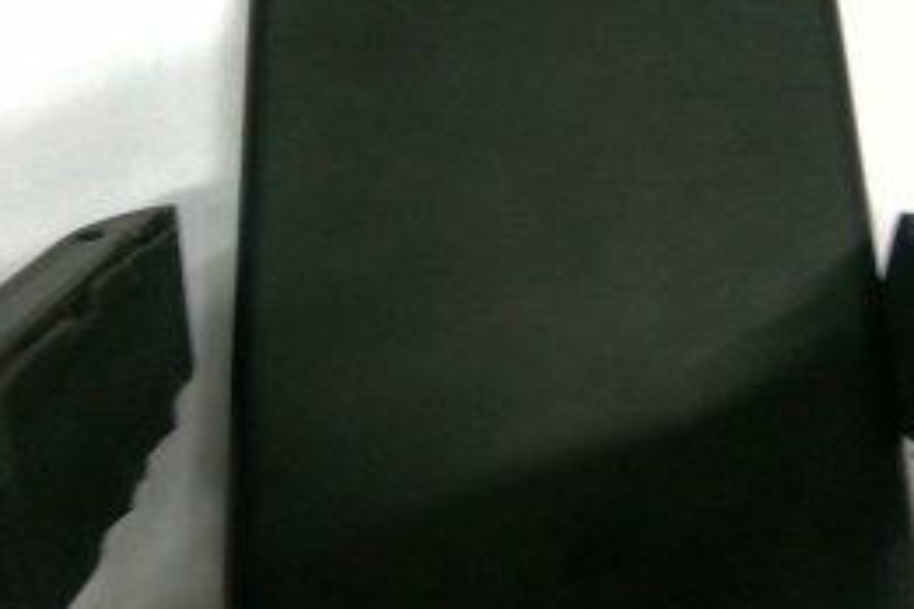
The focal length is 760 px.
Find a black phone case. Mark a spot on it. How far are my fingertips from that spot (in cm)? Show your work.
Where the fingertips would meet: pixel (523, 272), depth ≈ 11.4 cm
Black phone case: pixel (565, 421), depth ≈ 8.2 cm
Ahead = object depth - fingertip depth = 8.2 - 11.4 = -3.2 cm
Right of the fingertips ≈ 0.2 cm
Down from the fingertips ≈ 1.4 cm
Distance = sqrt(ahead^2 + right^2 + down^2) = sqrt((-3.2)^2 + 0.2^2 + 1.4^2) = 3.5 cm
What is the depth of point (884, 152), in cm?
10.3
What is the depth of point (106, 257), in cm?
7.6
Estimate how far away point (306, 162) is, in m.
0.100
